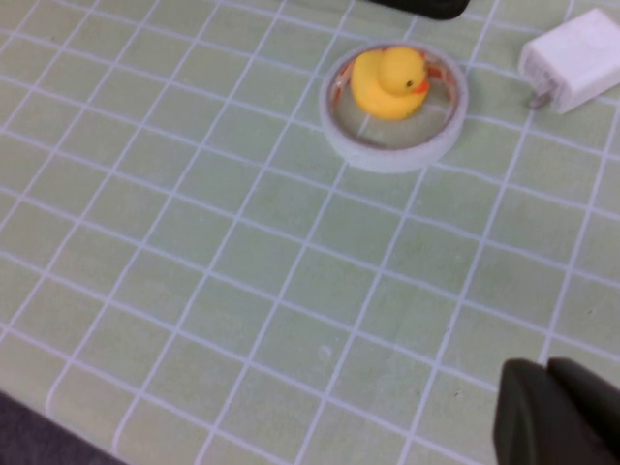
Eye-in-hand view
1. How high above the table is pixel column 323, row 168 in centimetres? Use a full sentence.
Pixel column 323, row 168 is 0.0 cm above the table.
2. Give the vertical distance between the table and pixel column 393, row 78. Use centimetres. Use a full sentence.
Measured up from the table, pixel column 393, row 78 is at 3.3 cm.
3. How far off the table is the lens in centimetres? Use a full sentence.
The camera is 29.8 cm above the table.
